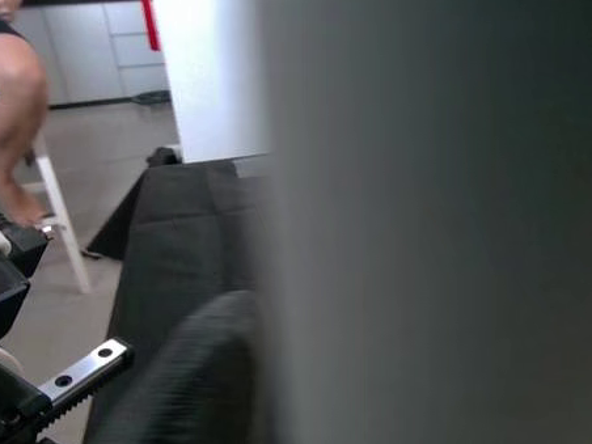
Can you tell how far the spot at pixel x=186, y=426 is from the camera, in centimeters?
6.8 centimeters
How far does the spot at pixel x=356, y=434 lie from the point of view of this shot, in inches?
2.3 inches
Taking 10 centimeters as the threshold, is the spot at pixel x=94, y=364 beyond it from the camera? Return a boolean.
True
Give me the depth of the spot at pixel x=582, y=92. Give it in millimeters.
39 millimeters
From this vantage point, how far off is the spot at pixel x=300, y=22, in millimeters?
43 millimeters
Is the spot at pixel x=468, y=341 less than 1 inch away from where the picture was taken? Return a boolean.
False
